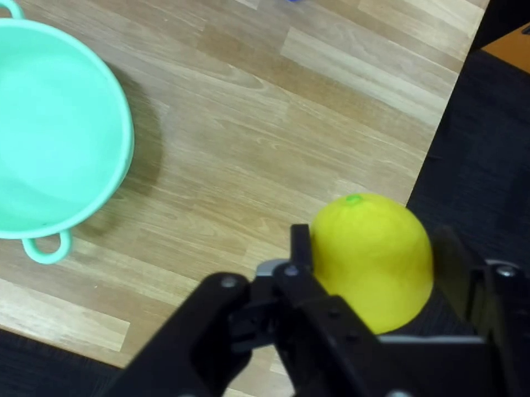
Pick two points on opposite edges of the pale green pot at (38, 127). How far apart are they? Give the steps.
Actual size ≈ 17.1 cm
Edges: (41, 23), (41, 263)
Size in pixels = 263 - 23 = 240 px
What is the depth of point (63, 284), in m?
0.345
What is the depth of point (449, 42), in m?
0.385
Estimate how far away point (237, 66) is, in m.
0.358
